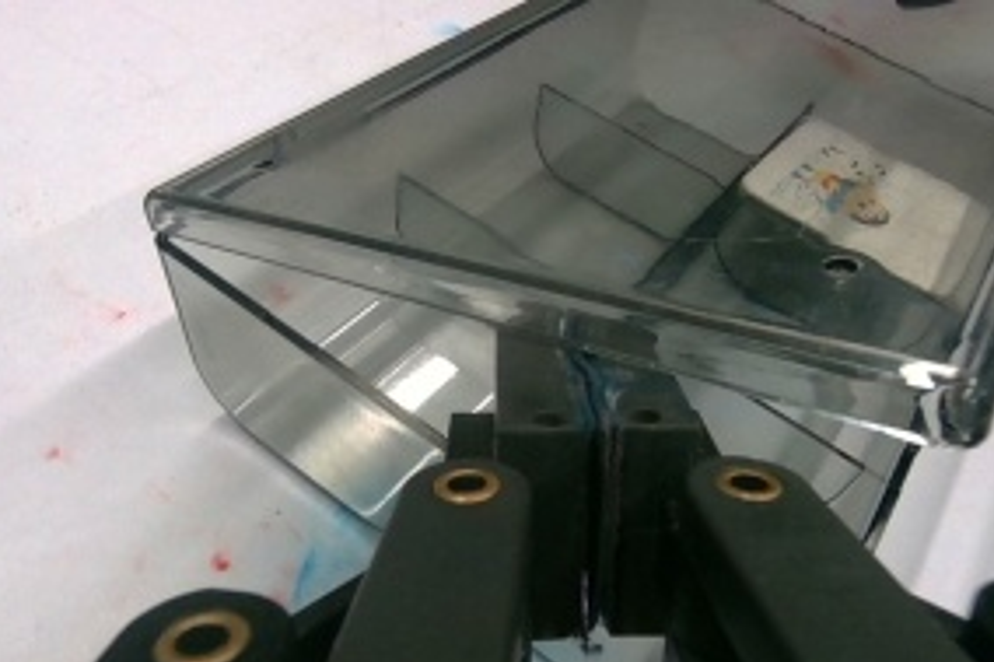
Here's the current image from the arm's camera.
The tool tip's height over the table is 2 inches.
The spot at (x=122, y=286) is 0 inches above the table.
